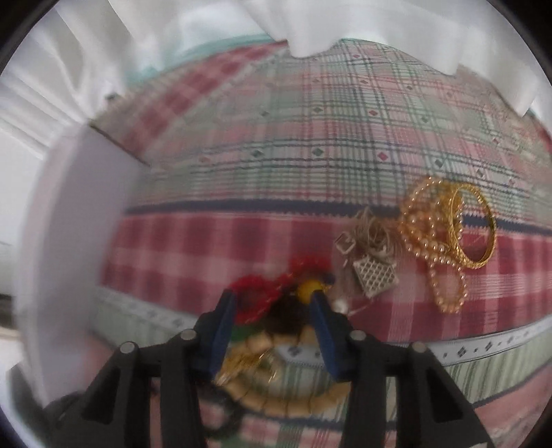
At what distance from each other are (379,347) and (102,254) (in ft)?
0.93

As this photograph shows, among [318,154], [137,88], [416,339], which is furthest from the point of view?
[137,88]

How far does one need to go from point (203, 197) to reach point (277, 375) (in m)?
0.16

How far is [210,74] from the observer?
0.763 ft

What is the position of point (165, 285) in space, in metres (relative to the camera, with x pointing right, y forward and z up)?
(-0.097, 0.170, -0.043)

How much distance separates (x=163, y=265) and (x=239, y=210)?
0.09 meters

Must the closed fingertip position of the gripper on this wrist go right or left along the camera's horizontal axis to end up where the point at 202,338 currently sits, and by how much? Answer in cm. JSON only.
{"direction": "left", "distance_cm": 3.0}

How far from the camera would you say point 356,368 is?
61 millimetres

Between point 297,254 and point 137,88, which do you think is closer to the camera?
point 297,254

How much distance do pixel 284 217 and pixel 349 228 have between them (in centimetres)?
4.7

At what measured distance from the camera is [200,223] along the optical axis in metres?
0.17

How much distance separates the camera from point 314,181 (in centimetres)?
15.6

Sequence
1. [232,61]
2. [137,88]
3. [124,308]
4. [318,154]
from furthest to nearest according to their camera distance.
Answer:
[137,88]
[232,61]
[124,308]
[318,154]

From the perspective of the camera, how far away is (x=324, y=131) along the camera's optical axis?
163mm

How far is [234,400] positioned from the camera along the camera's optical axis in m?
0.13

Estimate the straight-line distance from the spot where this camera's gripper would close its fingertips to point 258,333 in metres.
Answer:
0.03

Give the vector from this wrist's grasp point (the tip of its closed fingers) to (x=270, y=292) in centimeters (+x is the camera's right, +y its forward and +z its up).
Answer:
(-0.2, 0.8, 0.1)

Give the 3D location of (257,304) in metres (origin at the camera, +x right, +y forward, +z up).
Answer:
(-0.010, 0.140, -0.045)

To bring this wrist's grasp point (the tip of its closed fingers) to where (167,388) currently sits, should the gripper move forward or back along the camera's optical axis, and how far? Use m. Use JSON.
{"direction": "back", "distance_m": 0.081}

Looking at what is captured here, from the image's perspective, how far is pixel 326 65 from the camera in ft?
0.60

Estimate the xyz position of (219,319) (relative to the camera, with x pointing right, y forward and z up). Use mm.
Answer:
(-24, 89, -37)

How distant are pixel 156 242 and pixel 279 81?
218 millimetres

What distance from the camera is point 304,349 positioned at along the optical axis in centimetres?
13.1

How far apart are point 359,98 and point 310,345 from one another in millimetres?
221

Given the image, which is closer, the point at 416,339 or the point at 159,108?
the point at 416,339

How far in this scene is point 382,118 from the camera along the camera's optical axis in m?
0.15
